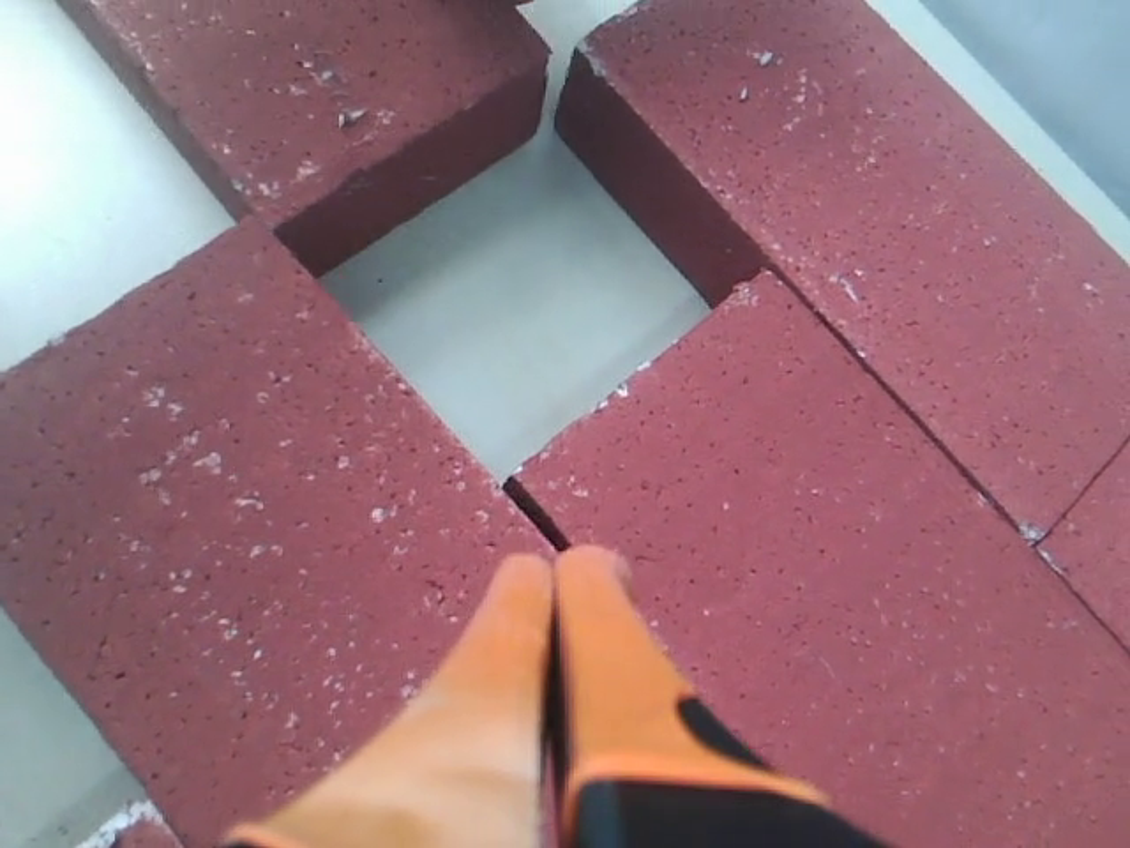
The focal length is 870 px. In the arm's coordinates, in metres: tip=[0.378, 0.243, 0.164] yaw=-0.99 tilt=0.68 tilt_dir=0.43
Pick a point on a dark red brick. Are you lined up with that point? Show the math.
Dark red brick: at (253, 539)
Going straight down, the gripper lands at: (492, 644)
Offset right in the image: about -0.066 m
Offset up in the image: about 0.027 m
Image right, in the arm's axes = (cos(yaw), sin(yaw)) = (cos(-0.99), sin(-0.99)) = (0.549, -0.836)
Image up, in the arm's axes = (-sin(yaw), cos(yaw)) = (0.836, 0.549)
Move = offset right * image right + offset up * image up = -0.066 * (0.549, -0.836) + 0.027 * (0.836, 0.549) = (-0.014, 0.070) m
New position = tip + move = (0.378, 0.243) + (-0.014, 0.070) = (0.364, 0.313) m
Distance to move = sqrt((-0.014)^2 + 0.070^2) = 0.071 m
Lined up (within 0.02 m)? 0.071 >= 0.02, so no
